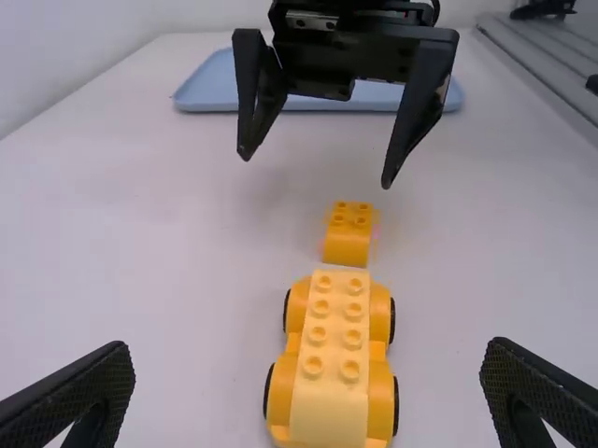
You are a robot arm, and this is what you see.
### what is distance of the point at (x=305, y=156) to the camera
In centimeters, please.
38.0 centimeters

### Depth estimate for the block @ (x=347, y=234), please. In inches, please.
10.0 inches

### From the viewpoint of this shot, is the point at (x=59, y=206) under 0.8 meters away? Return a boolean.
true

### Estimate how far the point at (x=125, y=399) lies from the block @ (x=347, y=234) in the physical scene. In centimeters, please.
18.3 centimeters

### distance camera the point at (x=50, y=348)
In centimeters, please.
21.6 centimeters

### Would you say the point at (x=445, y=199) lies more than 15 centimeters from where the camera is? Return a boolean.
true

